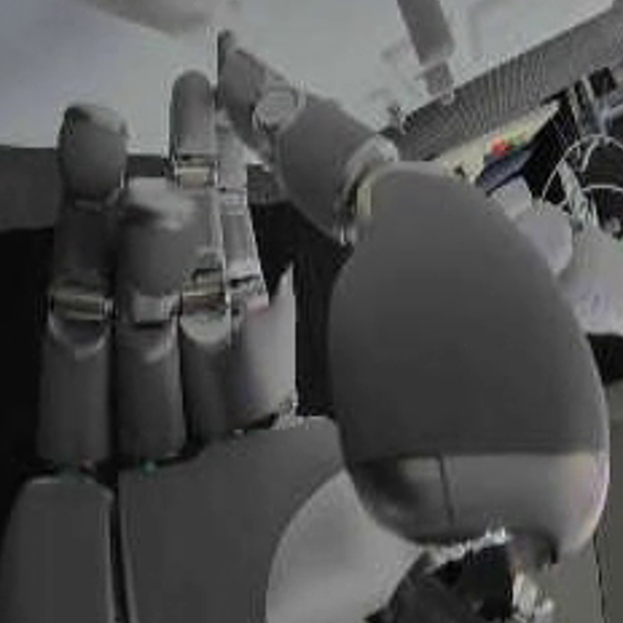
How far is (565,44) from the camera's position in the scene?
0.310 meters

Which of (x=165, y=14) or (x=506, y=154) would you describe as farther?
(x=506, y=154)

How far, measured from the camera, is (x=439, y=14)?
111mm

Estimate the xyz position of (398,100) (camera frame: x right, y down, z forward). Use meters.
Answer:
(0.084, -0.155, 0.304)

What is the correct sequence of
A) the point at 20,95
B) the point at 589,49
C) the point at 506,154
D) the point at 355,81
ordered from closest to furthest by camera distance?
the point at 20,95 < the point at 355,81 < the point at 589,49 < the point at 506,154

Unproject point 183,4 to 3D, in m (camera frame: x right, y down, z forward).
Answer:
(-0.044, -0.082, 0.098)

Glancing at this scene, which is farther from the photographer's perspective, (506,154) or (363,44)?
(506,154)

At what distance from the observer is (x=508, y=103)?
49.7 cm

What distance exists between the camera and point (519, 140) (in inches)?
56.19

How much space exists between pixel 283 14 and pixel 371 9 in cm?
5.0

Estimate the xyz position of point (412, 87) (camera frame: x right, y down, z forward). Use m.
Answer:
(0.090, -0.153, 0.279)

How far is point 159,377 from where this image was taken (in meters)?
0.090

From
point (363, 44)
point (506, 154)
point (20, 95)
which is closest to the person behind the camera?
point (20, 95)

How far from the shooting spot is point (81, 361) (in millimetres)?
80

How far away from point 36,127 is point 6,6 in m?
0.079

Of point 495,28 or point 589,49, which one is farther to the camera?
point 589,49

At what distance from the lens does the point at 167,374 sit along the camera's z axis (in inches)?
3.60

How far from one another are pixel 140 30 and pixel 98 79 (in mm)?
34

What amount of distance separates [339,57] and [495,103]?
0.405 meters

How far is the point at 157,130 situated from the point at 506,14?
24.8 cm

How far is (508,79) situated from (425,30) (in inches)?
14.12

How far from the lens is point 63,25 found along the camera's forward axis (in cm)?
9.2

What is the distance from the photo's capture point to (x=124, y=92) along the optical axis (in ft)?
0.480
